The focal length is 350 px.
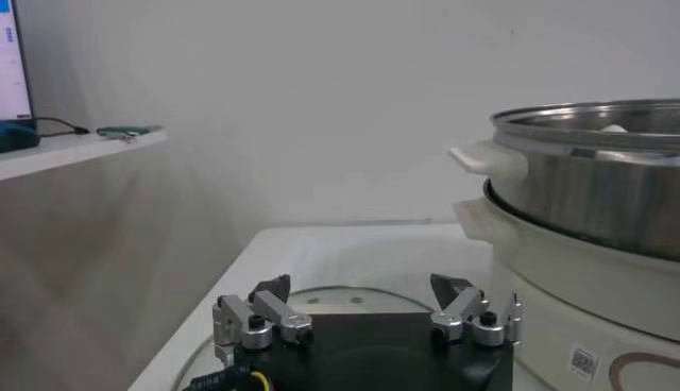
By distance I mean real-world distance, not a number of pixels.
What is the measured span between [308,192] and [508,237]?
44.5 centimetres

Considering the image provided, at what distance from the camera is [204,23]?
24.00 inches

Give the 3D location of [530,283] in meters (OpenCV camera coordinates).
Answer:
(0.155, 0.070, 0.286)

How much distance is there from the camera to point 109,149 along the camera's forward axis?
0.45m

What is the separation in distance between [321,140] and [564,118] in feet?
1.27

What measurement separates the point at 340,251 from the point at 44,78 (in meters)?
0.67

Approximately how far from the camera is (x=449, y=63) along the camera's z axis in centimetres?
58.3

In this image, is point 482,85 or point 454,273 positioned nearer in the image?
point 454,273

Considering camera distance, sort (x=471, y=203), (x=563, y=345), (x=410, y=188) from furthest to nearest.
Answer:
(x=410, y=188)
(x=471, y=203)
(x=563, y=345)

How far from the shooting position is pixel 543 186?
251 mm

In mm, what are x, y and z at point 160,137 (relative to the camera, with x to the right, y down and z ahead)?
(-287, -96, 546)

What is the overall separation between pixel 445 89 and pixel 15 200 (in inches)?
36.93

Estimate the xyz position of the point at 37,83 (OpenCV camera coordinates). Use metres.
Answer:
(-0.598, -0.226, 0.676)

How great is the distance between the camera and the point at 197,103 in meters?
0.65

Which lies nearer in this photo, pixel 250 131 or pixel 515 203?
pixel 515 203

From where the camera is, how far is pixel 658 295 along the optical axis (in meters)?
0.21

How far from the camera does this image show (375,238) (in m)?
0.61

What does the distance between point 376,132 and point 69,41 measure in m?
0.60

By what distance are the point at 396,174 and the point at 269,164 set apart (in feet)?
0.80

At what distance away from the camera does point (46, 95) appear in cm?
68.3

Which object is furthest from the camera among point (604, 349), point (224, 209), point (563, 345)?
point (224, 209)

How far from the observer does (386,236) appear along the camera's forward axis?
2.036 ft

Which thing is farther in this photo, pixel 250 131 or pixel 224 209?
pixel 224 209
